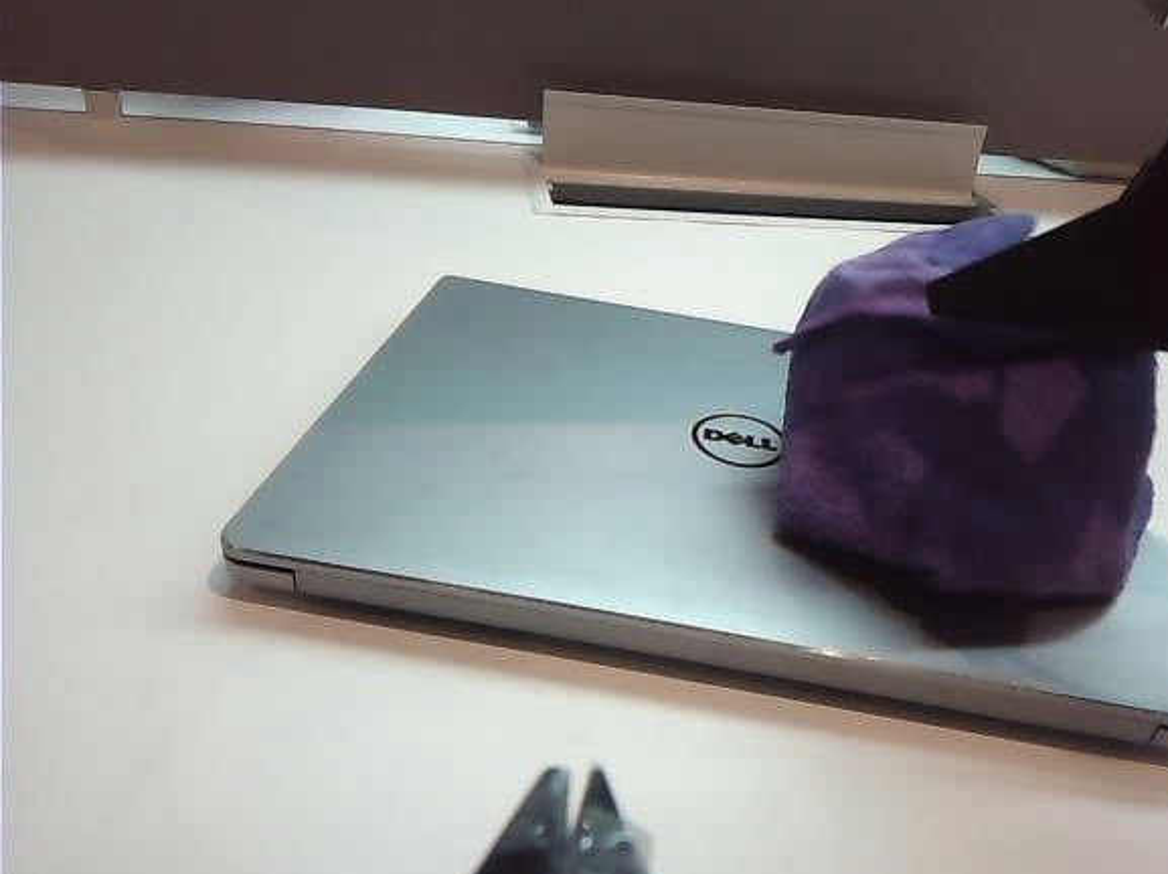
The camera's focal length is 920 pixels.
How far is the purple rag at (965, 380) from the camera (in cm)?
31.8
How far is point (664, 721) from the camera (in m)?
0.276
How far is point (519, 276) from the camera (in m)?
0.533
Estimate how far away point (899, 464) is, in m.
0.298
